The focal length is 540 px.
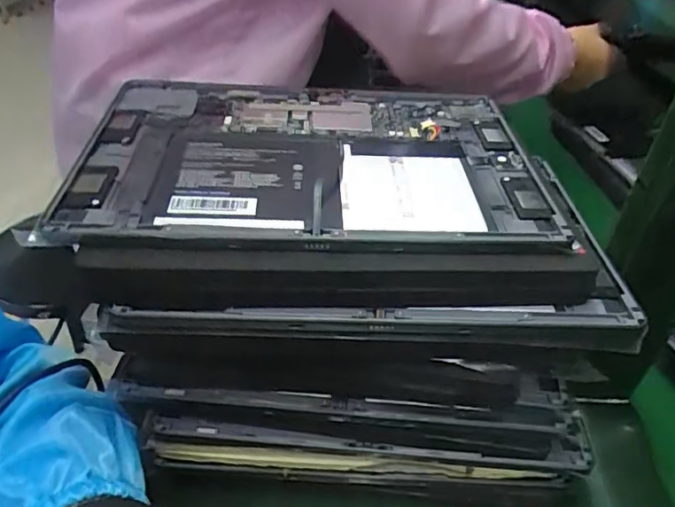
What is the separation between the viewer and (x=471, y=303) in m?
0.261

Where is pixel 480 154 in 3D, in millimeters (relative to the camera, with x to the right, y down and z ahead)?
(90, -62, 338)

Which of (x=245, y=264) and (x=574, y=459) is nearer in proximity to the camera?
(x=245, y=264)

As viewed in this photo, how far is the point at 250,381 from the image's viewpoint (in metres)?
0.297

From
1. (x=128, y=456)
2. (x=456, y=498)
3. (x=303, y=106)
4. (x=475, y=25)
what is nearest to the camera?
(x=128, y=456)

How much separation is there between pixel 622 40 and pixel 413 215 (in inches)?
25.07

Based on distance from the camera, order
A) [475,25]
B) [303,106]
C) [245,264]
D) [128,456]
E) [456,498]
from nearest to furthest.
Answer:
[245,264] → [128,456] → [456,498] → [303,106] → [475,25]

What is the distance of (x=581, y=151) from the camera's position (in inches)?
28.12

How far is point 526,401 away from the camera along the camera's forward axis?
287mm

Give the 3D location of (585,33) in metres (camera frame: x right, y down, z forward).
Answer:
(0.318, -0.282, 0.691)

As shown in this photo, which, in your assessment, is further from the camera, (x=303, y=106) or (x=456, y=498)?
(x=303, y=106)

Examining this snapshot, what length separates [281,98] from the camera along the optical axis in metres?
0.380

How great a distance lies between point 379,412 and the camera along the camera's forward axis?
299 mm

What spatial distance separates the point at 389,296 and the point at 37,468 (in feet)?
0.626

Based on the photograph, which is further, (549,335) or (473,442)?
(473,442)

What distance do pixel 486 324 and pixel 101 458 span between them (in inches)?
8.15

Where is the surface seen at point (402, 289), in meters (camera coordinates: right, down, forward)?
(0.031, 0.017, 0.256)

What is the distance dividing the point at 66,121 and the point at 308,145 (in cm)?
48.1

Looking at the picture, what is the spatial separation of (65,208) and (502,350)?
225 millimetres

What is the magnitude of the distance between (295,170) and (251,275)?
0.083 meters

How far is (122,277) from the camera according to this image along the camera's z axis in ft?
0.810

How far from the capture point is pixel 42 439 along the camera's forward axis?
268 mm

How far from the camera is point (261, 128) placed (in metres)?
0.349
